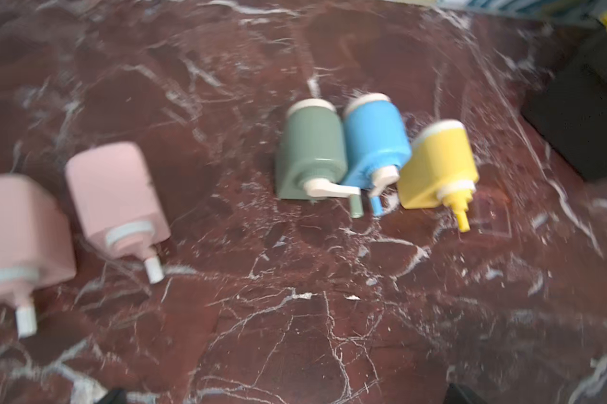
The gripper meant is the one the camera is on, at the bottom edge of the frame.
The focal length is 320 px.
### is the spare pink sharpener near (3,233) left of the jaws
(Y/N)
Y

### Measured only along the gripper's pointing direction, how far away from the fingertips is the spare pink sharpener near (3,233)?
about 126 mm

